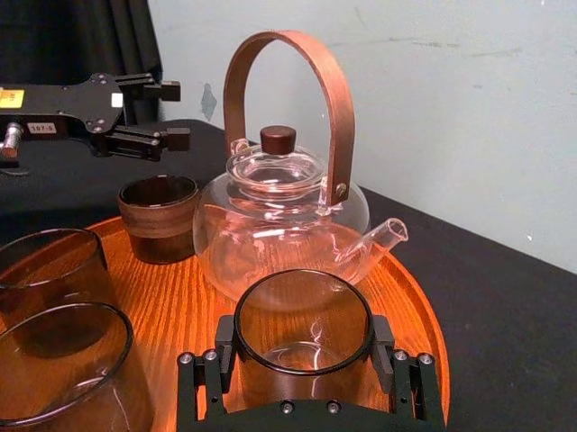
Depth comparison of pixel (369, 327) and pixel (60, 247): the farther is pixel (60, 247).
The direct distance between pixel (60, 247) and pixel (449, 257) works out to 33.1 centimeters.
Relative to the camera, pixel (187, 51) is deeper than pixel (380, 235) by 56.2 centimeters.
The picture puts pixel (470, 112) at a depth of 35.0 centimeters.
Relative to the camera, pixel (449, 257) sits at a depth of 33.8 centimeters.
distance from pixel (120, 49) to pixel (470, 112) is roughly 83.6 centimeters
